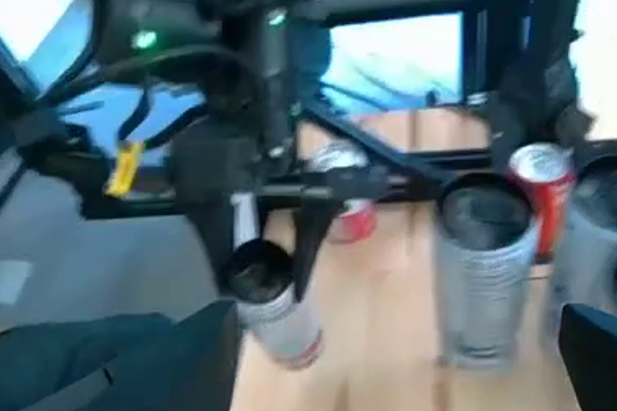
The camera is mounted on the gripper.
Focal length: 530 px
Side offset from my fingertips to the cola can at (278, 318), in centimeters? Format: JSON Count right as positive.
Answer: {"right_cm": -7}
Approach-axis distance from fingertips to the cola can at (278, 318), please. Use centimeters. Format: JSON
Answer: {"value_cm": 24}
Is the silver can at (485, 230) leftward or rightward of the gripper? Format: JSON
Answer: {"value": "right"}
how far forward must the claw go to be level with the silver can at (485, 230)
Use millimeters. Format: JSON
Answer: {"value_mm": 160}
